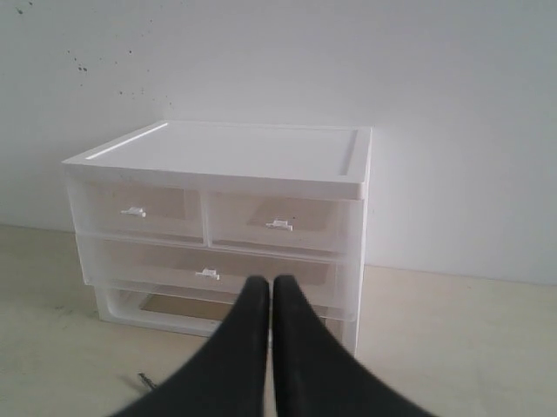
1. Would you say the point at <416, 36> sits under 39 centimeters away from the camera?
No.
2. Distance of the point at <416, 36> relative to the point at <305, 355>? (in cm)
About 57.6 centimeters.
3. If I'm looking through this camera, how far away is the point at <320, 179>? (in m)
About 0.433 meters.
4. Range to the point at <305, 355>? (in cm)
About 7.7 centimeters.
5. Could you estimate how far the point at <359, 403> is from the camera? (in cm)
About 6.2 centimeters.
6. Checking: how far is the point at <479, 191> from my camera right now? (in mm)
About 627 millimeters.
